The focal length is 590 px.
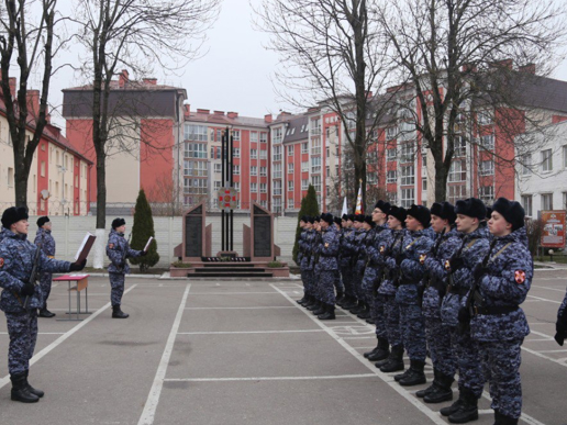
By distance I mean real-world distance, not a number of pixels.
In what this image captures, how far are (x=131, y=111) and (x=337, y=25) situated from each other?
29.7ft

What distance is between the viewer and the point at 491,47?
68.0 ft

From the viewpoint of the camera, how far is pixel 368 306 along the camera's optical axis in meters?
12.5

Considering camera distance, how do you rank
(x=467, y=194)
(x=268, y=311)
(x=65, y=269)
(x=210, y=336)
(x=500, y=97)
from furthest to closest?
(x=467, y=194) > (x=500, y=97) > (x=268, y=311) > (x=210, y=336) > (x=65, y=269)

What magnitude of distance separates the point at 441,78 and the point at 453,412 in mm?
17604

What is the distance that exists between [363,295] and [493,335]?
7.59 meters

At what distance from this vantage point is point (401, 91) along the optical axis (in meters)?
23.2

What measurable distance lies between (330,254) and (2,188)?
3177cm

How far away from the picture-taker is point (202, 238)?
24.4 metres

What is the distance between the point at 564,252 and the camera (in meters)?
34.0

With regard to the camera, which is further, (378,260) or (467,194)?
(467,194)

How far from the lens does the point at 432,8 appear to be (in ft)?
71.8

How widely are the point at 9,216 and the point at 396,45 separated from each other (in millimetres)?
17717

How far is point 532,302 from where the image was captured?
49.8 ft

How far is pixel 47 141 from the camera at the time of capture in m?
45.8

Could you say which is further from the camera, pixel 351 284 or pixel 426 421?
pixel 351 284

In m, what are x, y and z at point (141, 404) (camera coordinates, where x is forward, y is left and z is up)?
(6.04, 1.49, -2.01)

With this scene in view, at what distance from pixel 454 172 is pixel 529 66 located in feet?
124

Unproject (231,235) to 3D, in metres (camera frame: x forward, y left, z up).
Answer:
(26.04, 2.32, -1.03)

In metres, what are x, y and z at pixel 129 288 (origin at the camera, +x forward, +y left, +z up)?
(18.50, 4.93, -2.42)

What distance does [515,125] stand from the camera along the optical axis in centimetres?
2147

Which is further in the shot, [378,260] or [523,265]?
[378,260]

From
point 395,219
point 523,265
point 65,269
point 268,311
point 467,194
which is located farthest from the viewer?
point 467,194
